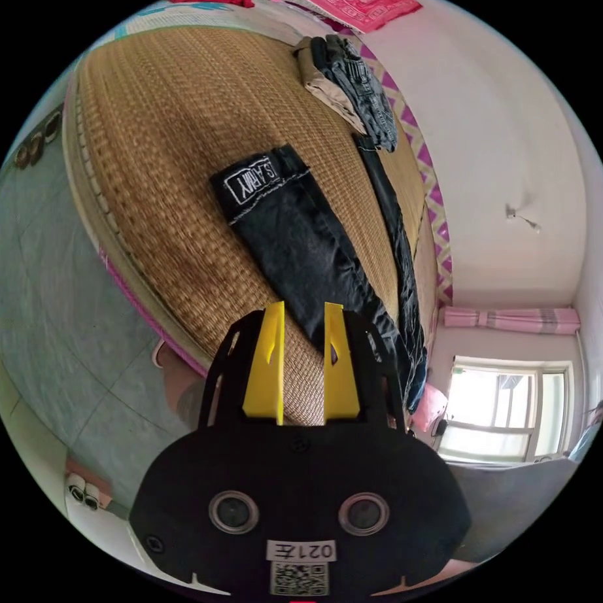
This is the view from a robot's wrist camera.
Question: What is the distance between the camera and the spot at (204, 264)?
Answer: 14.3 centimeters

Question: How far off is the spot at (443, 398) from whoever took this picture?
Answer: 104.3 centimeters

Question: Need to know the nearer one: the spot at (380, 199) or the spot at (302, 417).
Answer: The spot at (302, 417)

